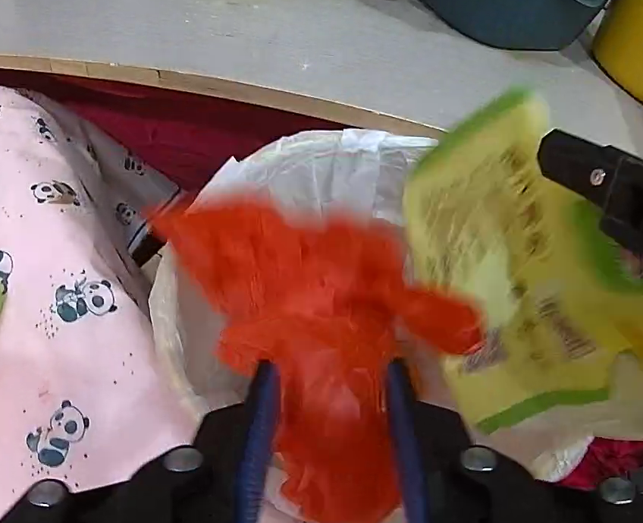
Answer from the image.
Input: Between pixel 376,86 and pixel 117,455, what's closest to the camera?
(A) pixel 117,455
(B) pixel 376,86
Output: A
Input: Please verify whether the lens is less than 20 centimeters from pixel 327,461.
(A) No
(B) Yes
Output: B
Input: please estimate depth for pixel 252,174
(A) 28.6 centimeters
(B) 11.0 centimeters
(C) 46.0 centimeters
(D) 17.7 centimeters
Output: A
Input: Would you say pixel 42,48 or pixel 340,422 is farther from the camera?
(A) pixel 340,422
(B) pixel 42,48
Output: B
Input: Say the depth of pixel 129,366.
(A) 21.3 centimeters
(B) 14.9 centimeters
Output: A
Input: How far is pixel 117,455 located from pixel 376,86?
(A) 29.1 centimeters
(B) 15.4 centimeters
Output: A
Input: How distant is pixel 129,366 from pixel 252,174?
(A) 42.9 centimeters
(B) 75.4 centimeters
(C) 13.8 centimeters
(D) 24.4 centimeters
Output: C
